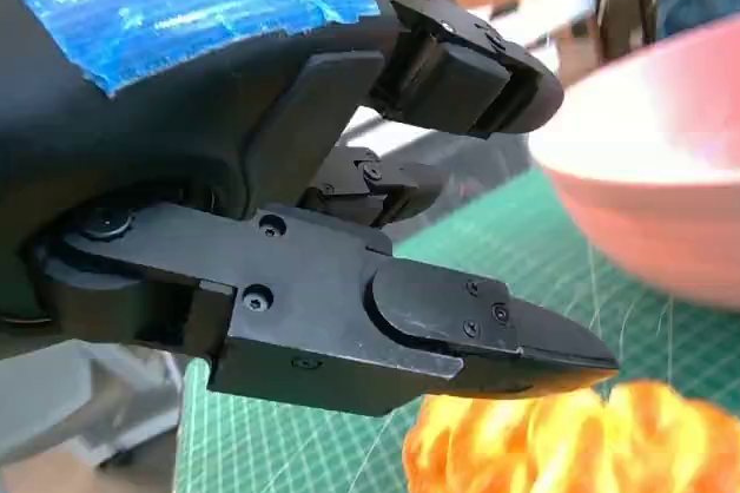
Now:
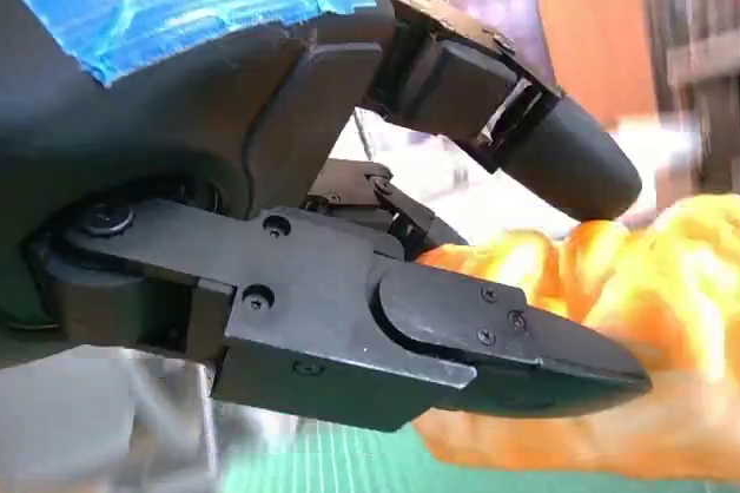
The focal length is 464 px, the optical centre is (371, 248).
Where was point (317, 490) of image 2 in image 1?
hidden
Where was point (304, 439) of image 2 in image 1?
hidden
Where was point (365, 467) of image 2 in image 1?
hidden
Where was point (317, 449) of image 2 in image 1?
hidden
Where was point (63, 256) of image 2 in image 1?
on the gripper
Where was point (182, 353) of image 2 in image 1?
on the gripper
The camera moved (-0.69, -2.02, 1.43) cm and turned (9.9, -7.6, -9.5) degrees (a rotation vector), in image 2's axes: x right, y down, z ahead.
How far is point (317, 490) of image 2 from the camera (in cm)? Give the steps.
Match in image 1: hidden, so can't triangulate
Estimated depth ≈ 28.7 cm
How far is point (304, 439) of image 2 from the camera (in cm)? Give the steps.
Match in image 1: hidden, so can't triangulate
Estimated depth ≈ 34.6 cm
